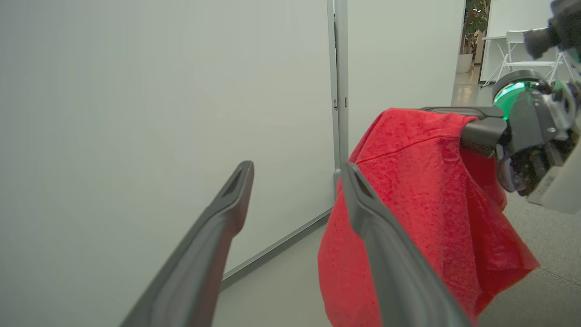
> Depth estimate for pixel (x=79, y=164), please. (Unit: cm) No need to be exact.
Somewhere near 40cm.
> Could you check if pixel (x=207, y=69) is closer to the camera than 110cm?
yes
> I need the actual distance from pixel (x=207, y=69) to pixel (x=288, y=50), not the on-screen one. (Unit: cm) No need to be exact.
~23cm
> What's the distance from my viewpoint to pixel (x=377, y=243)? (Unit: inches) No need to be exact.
Depth: 3in.
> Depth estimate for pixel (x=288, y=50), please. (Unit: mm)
Pixel (x=288, y=50) sits about 602mm away.
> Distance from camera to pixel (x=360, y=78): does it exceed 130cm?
no
